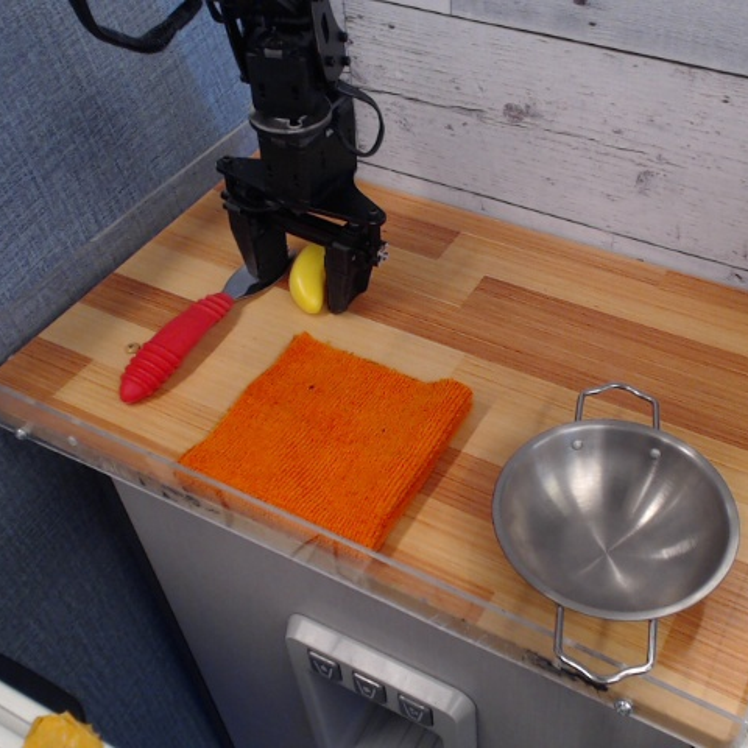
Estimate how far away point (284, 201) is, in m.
0.487
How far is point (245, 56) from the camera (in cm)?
44.8
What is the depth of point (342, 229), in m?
0.489
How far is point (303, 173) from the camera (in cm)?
47.0
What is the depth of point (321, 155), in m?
0.477
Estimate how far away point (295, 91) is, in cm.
44.4
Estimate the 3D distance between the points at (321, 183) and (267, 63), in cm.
7.0
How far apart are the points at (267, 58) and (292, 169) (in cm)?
5.7
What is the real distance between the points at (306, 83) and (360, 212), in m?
0.070
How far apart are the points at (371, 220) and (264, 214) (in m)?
0.072
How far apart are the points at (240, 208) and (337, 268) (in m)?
0.064
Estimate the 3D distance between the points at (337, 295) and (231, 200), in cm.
8.0
